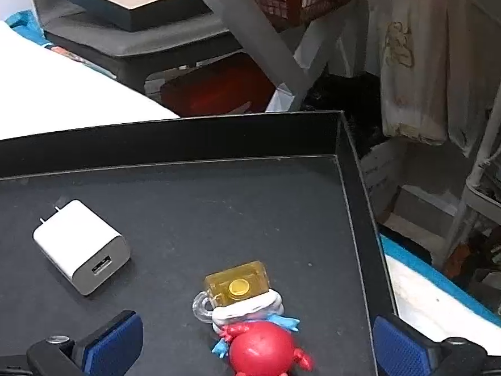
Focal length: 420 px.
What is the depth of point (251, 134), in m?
0.26
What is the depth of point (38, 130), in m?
0.32
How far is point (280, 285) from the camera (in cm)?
20.6
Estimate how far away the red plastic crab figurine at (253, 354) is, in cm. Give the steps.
True span: about 2.6 cm
Opposite edges: (230, 363), (294, 341)
Span in pixels = sqrt((294 - 230)^2 + (363 - 341)^2) = 68 px
Distance from the camera = focal length * true span / span in pixels = 420 * 2.6 / 68 = 16.1 cm
